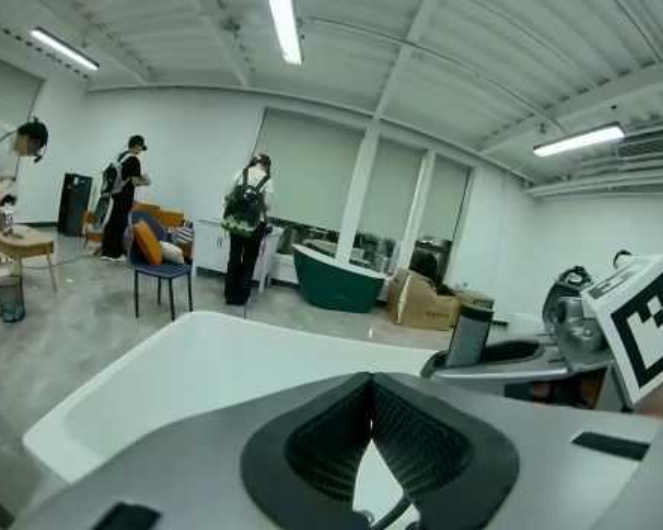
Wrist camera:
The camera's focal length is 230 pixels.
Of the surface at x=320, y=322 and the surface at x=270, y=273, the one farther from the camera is the surface at x=270, y=273.
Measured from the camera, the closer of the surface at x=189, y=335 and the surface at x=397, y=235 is the surface at x=189, y=335.
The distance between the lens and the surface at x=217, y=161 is 3.12 m.
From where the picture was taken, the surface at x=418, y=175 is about 3.25 m away.
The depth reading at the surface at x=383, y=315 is 2.91 m.
